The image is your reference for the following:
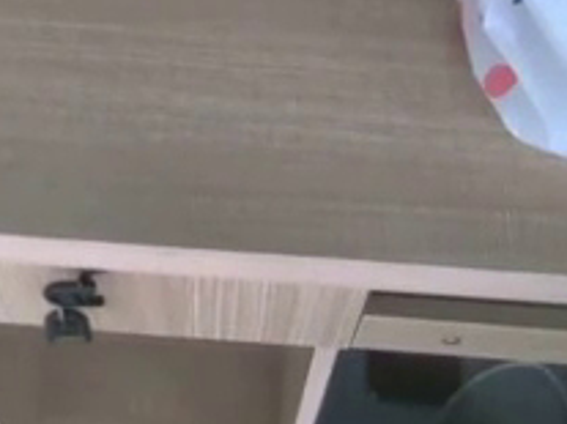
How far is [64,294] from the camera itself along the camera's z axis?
0.451 metres

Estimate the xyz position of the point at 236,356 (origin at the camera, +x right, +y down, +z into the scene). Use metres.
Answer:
(-0.056, 0.162, 1.018)

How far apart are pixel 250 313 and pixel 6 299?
13.8cm

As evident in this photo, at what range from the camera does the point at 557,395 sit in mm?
1143

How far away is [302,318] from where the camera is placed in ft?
1.715

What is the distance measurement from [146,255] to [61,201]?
0.048 m

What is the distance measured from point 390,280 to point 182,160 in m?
0.114

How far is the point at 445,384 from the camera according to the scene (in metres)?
1.136

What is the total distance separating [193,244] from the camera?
41.2 centimetres

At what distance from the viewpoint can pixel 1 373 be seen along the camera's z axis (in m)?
0.795

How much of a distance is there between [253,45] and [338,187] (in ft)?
0.318

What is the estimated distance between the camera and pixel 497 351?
555 mm

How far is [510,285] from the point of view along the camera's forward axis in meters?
0.432

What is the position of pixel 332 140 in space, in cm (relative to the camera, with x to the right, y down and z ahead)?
(2.3, -3.5, 45.1)

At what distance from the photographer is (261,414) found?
98.9cm

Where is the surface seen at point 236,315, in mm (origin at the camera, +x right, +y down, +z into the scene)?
(-29, 60, 521)
